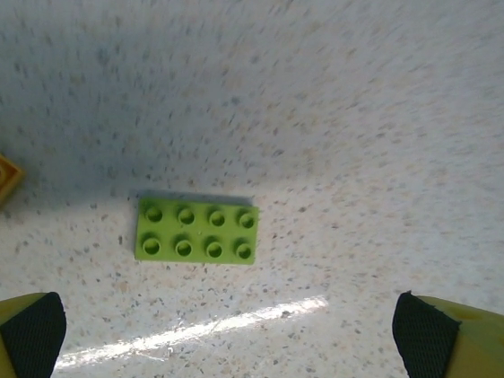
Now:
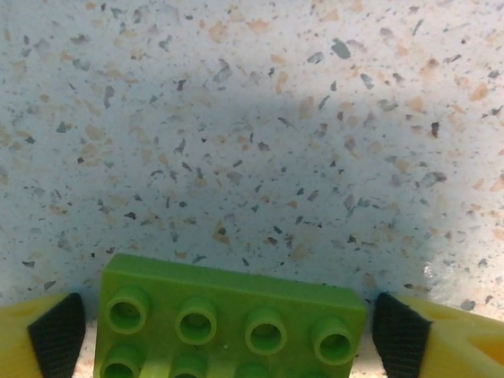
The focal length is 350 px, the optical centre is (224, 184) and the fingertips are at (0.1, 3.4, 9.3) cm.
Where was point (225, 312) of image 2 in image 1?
[199, 212]
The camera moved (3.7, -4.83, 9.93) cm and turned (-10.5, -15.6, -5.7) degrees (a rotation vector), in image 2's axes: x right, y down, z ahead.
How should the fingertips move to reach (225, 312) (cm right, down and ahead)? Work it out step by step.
Match in image 1: (199, 212)
Lens distortion: small
Without the rotation = (199, 212) rotated by (10.5, 15.6, 5.7) degrees = (296, 149)
Parallax in y = 149 - 312 = -163 px
Pixels from centre = 149 - 184 = -35 px
Depth = (focal length * move down - pixels from centre * move ahead) / parallax = (350 * (-4.83) - (-35) * 9.93) / (-163) = (-1690.5 - (-347.55)) / (-163) = -1342.95 / (-163) = 8.2 cm
Right of the camera = (x - centre x) * depth / focal length = (225 - 224) * 8.2 / 350 = 0.0 cm
Down from the camera = (y - centre y) * depth / focal length = (312 - 184) * 8.2 / 350 = 3.0 cm
Offset = (right, down, depth) - fingertips = (0.0, 3.0, 8.2) - (0.1, 3.4, 9.3) = (-0.1, -0.4, -1.1) cm
Is that point where the fingertips would close? yes
